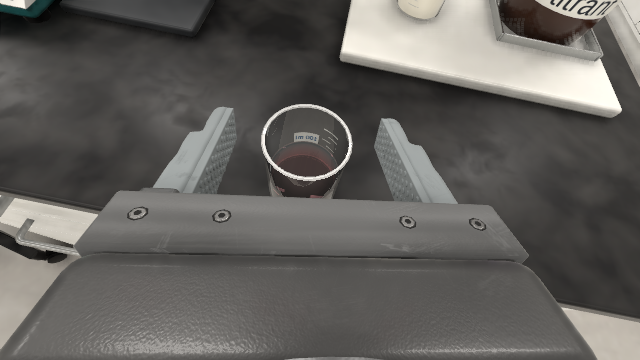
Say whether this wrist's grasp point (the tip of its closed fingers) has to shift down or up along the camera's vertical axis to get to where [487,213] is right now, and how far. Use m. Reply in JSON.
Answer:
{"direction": "down", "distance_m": 0.041}

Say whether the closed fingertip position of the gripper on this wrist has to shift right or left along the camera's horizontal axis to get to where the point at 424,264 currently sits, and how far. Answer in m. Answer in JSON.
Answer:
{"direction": "right", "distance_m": 0.032}

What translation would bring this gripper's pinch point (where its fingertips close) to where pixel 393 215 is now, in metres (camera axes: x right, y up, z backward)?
(0.028, -0.041, 0.084)

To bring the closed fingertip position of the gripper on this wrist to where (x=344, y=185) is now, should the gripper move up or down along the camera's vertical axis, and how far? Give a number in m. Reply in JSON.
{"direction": "down", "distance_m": 0.035}

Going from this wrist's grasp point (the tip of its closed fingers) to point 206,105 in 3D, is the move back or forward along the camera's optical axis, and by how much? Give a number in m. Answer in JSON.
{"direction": "forward", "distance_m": 0.084}

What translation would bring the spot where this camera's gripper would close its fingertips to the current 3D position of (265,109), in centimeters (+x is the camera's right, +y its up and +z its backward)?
(-4.3, 3.4, -8.9)

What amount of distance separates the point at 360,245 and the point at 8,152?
0.287 metres

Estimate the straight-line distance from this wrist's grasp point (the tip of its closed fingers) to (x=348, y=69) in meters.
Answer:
0.154

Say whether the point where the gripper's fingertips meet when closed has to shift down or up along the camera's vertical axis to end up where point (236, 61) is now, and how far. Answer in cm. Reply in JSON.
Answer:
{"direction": "up", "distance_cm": 8.9}

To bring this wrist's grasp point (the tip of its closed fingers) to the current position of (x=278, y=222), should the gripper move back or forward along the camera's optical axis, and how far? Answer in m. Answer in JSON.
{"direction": "back", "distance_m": 0.090}

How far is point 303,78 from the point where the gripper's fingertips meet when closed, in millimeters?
132

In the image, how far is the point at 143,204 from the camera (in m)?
0.071

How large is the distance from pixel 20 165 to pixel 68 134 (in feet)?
0.122

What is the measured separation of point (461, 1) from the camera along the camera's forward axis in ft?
1.102

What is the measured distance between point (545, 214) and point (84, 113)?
0.401m

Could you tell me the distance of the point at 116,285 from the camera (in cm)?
5.3

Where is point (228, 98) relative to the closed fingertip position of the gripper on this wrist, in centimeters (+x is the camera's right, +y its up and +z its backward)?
(-7.8, 4.5, -9.0)

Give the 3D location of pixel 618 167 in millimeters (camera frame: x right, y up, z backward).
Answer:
(291, 12, -263)

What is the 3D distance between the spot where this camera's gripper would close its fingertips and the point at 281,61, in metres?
0.152

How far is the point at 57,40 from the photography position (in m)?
0.260
